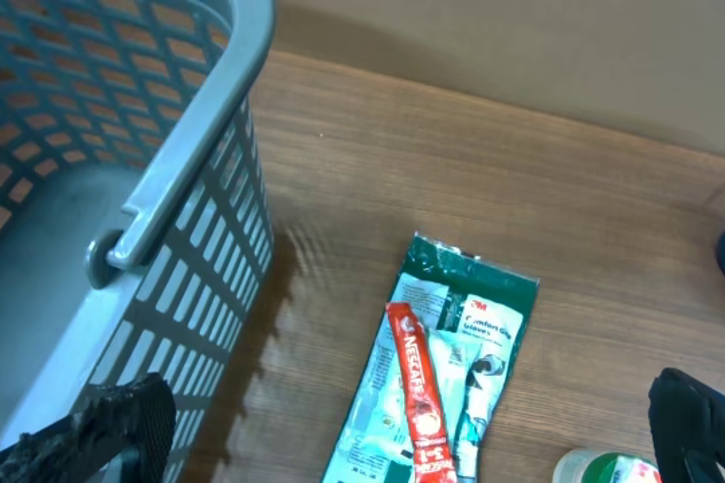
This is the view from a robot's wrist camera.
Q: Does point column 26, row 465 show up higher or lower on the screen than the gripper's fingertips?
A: Point column 26, row 465 is lower in the shot.
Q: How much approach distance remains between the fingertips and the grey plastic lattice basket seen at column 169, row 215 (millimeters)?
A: Measured along the approach axis, the fingertips are short of the grey plastic lattice basket seen at column 169, row 215 by 84 millimeters.
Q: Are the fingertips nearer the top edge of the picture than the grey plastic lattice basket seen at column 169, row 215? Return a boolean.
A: False.
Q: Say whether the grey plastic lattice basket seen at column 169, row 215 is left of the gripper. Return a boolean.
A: true
